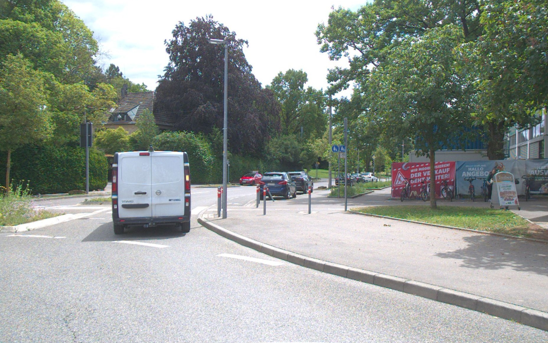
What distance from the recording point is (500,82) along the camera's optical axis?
9884 millimetres

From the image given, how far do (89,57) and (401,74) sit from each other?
87.6 ft

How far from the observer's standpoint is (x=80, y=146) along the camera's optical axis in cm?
3671

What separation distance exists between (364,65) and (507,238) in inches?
941

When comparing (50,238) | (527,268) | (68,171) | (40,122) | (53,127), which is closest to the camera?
(527,268)

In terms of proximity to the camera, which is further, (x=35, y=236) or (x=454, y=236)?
(x=35, y=236)

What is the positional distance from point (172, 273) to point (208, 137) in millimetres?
60005

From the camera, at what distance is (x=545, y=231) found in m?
9.94

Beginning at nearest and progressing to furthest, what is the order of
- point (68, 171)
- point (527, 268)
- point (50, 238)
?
1. point (527, 268)
2. point (50, 238)
3. point (68, 171)

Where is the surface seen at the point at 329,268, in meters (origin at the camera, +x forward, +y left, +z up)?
(7.13, -0.83, -1.39)

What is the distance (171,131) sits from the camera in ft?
201

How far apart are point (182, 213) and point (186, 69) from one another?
53037 mm

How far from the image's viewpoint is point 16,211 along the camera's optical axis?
1324 centimetres

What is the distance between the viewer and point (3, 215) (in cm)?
1263

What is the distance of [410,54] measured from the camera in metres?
16.9

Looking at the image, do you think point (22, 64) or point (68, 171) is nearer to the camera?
point (22, 64)

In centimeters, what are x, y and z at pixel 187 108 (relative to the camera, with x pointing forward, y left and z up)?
(6733, 1215, 853)

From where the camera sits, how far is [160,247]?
968 centimetres

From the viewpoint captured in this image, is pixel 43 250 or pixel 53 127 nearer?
pixel 43 250

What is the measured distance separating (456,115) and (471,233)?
27.6ft

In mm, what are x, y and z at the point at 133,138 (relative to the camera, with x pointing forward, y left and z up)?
(55285, 16282, 3652)

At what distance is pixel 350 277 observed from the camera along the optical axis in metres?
6.74

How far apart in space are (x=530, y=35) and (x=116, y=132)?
51.3 meters
